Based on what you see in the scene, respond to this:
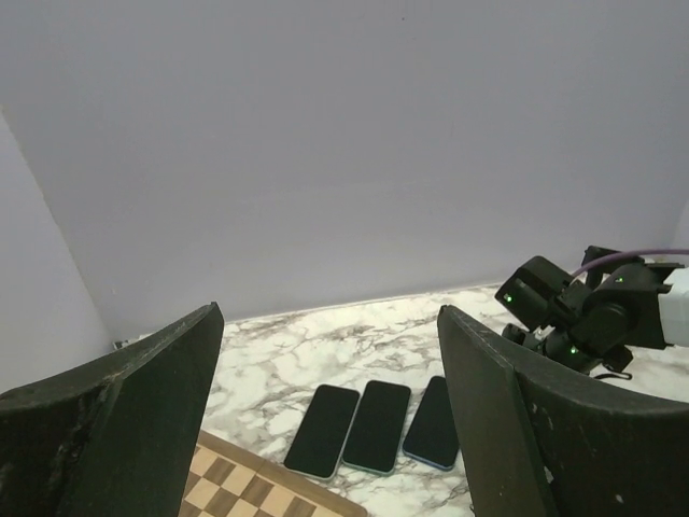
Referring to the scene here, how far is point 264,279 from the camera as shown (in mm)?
792

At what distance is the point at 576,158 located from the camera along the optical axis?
77.9 cm

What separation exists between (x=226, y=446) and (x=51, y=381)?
1.737 ft

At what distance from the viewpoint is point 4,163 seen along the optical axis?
568 mm

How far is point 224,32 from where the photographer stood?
1.907 ft

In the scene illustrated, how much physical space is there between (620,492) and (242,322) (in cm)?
79.9

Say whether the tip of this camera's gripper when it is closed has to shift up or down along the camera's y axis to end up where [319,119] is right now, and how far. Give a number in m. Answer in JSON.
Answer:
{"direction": "up", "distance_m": 0.246}

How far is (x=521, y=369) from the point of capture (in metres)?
0.087

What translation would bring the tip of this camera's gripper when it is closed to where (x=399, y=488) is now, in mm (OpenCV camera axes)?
(72, 261, 372)

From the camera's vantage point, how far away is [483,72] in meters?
0.669

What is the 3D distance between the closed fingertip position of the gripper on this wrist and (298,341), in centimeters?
62.6

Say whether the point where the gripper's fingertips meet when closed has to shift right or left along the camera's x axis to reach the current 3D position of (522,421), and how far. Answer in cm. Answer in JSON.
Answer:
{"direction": "right", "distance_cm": 4.0}

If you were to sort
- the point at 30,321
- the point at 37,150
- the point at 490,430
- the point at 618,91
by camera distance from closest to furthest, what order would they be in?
the point at 490,430 < the point at 30,321 < the point at 37,150 < the point at 618,91

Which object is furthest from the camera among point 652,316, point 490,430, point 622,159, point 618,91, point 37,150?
point 622,159

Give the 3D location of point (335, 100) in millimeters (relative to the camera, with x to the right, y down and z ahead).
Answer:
(-19, -252, 651)

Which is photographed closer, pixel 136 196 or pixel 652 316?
pixel 652 316

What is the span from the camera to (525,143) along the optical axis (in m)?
0.745

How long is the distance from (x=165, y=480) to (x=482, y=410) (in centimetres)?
8.1

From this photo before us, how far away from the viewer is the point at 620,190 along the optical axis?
83.3 centimetres

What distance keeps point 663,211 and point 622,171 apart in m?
0.166

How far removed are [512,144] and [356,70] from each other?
309 millimetres

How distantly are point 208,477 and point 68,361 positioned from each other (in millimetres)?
328

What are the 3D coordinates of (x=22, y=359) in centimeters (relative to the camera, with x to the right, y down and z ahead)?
(-41.9, 12.3, 53.7)

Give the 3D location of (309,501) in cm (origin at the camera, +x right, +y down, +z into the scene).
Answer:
(-4.4, 27.7, 48.8)

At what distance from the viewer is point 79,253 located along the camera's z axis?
702 mm

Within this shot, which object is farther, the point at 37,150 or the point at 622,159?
the point at 622,159

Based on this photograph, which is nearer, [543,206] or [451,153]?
[451,153]
